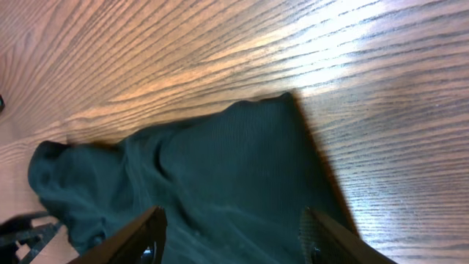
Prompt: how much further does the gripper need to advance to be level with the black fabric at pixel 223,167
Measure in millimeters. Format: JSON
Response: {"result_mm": 88}

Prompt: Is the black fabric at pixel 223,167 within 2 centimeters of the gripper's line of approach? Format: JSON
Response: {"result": false}

